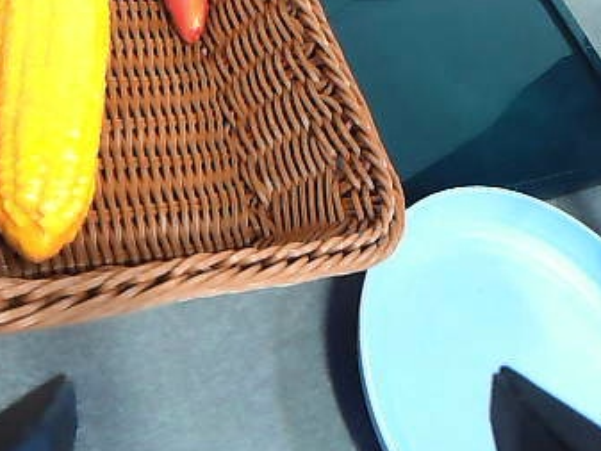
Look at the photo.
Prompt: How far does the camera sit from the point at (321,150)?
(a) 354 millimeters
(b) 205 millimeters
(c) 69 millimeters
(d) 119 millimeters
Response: (a)

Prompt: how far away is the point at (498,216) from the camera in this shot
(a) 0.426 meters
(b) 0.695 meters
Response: (a)

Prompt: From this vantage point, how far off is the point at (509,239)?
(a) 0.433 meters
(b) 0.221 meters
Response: (a)

